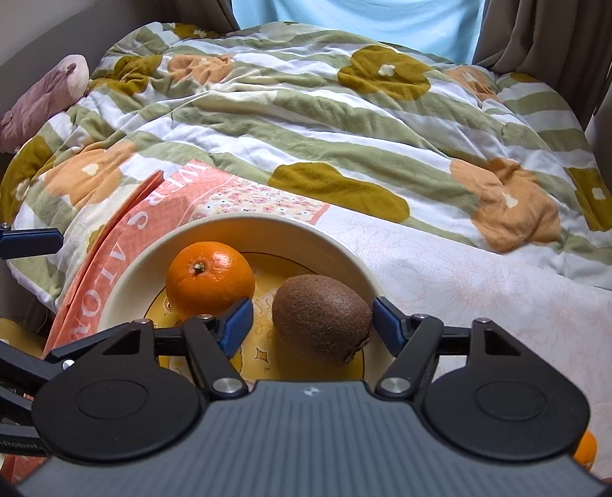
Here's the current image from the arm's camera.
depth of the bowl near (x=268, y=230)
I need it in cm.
about 19.8 centimeters
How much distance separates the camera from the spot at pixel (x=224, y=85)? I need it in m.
about 0.695 meters
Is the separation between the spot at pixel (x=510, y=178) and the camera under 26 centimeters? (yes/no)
no
